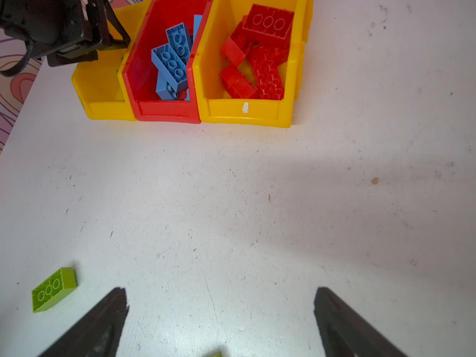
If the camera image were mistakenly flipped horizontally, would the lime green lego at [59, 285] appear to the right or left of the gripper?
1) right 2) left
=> 1)
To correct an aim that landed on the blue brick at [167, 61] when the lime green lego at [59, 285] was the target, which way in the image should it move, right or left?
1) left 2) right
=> 1)
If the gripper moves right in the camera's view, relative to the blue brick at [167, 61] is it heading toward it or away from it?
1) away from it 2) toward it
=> 1)
